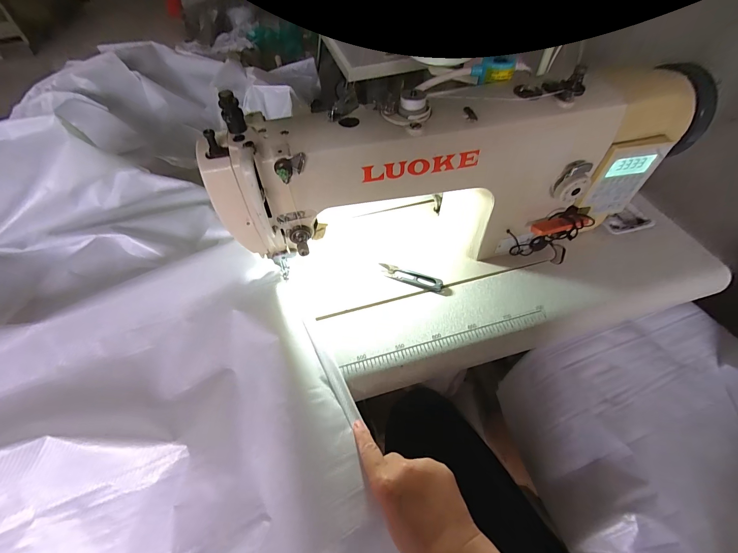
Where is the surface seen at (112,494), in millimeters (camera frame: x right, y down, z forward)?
(-243, 207, 307)

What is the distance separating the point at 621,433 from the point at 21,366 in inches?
31.08

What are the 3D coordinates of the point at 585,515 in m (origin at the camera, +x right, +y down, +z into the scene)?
(0.335, 0.371, 0.501)

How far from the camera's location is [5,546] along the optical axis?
0.942ft

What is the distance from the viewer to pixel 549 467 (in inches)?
21.81

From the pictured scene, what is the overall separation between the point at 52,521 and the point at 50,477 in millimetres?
42

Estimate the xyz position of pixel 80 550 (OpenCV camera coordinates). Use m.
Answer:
(-0.266, 0.252, 0.298)

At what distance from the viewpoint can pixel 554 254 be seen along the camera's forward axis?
0.503m

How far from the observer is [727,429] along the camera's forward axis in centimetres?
52.5

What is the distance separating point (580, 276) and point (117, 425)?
610 mm

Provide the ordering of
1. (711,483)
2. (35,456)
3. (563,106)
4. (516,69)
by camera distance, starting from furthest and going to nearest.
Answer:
(711,483) → (516,69) → (563,106) → (35,456)

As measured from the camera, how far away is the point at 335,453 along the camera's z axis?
0.339m

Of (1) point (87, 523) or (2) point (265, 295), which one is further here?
(2) point (265, 295)

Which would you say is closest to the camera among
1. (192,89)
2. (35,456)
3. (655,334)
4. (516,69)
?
(35,456)

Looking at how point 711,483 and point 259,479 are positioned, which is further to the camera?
point 711,483

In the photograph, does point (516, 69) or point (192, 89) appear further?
point (192, 89)

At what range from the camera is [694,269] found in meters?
0.491

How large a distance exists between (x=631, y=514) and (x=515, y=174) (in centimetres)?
51.2

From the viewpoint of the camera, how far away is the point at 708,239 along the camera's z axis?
0.730 metres

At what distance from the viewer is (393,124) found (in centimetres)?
32.4

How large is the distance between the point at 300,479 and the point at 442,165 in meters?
0.354

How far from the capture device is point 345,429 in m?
0.362

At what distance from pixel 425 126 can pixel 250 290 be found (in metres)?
0.305
